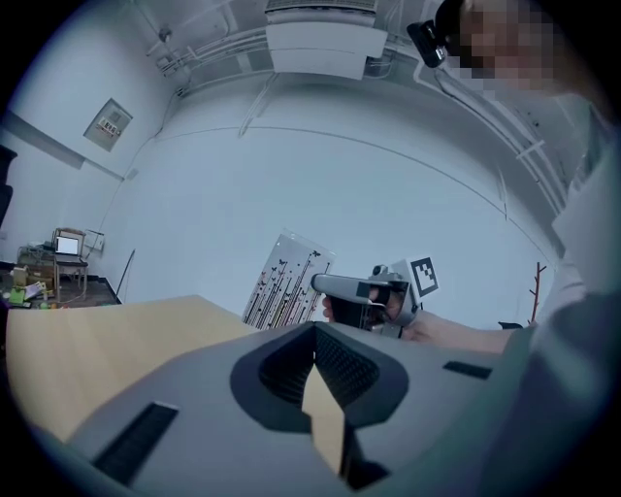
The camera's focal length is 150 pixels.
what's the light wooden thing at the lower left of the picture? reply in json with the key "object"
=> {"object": "table"}
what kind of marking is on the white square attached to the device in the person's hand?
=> it has a black and white square marker pattern, like a fiducial tag.
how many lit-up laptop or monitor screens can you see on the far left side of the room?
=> there's one lit screen over there.
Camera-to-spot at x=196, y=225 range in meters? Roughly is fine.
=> 0.87
